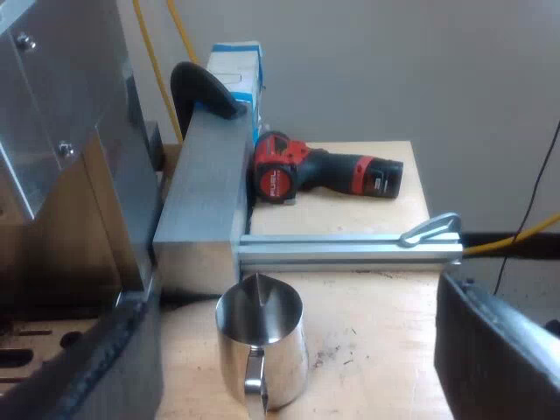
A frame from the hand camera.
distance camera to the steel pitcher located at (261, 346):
16 in
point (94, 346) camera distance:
3 in
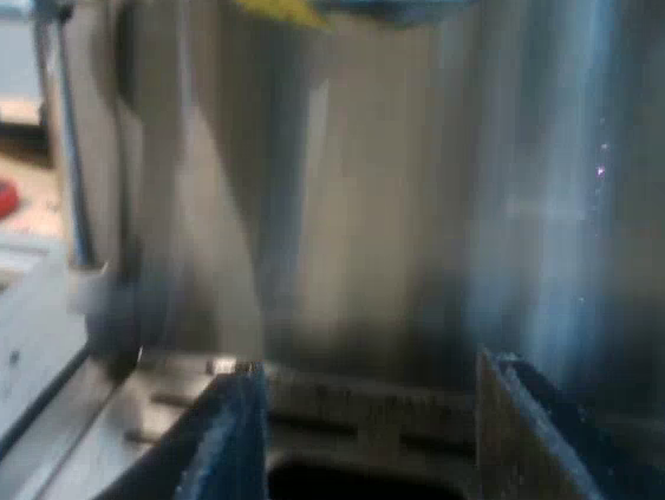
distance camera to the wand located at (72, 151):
8 in
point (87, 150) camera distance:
8 in
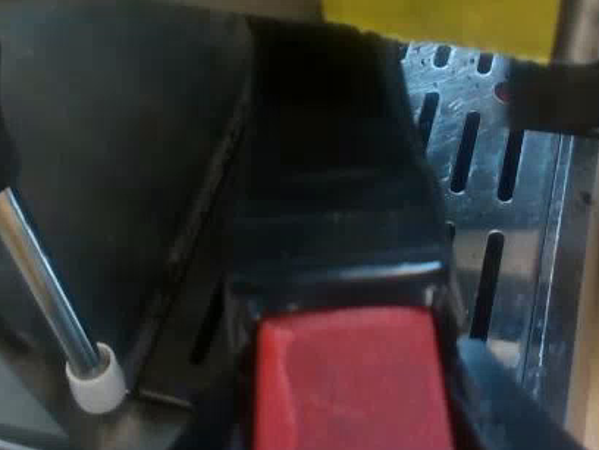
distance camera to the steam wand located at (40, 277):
8 in
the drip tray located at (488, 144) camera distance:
12 in
